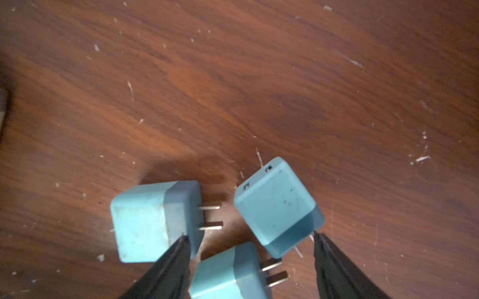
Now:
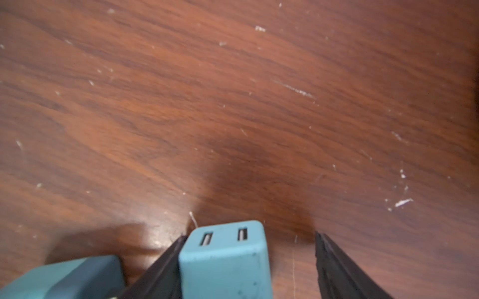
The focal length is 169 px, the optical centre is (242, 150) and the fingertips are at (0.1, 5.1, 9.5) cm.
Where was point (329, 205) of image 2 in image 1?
[365, 156]
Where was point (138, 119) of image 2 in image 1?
[225, 73]
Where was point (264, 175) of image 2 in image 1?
[318, 127]
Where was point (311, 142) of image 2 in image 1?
[357, 103]
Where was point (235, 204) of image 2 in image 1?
[293, 149]
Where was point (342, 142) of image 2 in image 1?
[381, 105]
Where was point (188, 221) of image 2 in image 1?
[255, 160]
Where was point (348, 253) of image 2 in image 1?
[376, 196]
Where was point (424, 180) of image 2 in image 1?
[440, 141]
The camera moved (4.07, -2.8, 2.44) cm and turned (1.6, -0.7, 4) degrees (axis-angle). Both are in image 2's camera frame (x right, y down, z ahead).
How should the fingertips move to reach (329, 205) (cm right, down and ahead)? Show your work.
Match in image 1: (365, 156)
Lens distortion: small
Without the rotation = (365, 156) rotated by (-1.6, 0.7, -4) degrees = (369, 152)
Disparity in y = 152 - 205 = -53 px
Pixels from centre = 152 - 150 = 2 px
Depth = (focal length * move down - pixels from centre * move ahead) / disparity = (169 * (-2.8) - 2 * 2.44) / (-53) = (-473.2 - 4.88) / (-53) = -478.08 / (-53) = 9.0 cm
Right of the camera = (x - centre x) * depth / focal length = (329 - 242) * 9.0 / 169 = 4.6 cm
Down from the camera = (y - centre y) * depth / focal length = (205 - 150) * 9.0 / 169 = 2.9 cm
Offset = (right, down, depth) - fingertips = (4.6, 2.9, 9.0) - (0.1, 5.1, 9.5) = (4.5, -2.2, -0.5) cm
Between the fingers? no
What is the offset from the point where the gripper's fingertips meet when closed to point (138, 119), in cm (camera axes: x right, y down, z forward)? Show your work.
Match in image 1: (225, 73)
Lens distortion: small
Without the rotation = (225, 73) rotated by (-1.6, 0.7, -4) degrees = (222, 80)
Disparity in x = 222 - 138 = 84 px
Pixels from centre = 222 - 242 = -20 px
Depth = (focal length * move right - pixels from centre * move ahead) / disparity = (169 * 4.07 - (-20) * 2.44) / 84 = (687.83 - (-48.8)) / 84 = 736.63 / 84 = 8.8 cm
Right of the camera = (x - centre x) * depth / focal length = (138 - 242) * 8.8 / 169 = -5.4 cm
Down from the camera = (y - centre y) * depth / focal length = (119 - 150) * 8.8 / 169 = -1.6 cm
Offset = (right, down, depth) - fingertips = (-5.4, -1.6, 8.8) - (0.1, 5.1, 9.5) = (-5.5, -6.7, -0.7) cm
Between the fingers? no
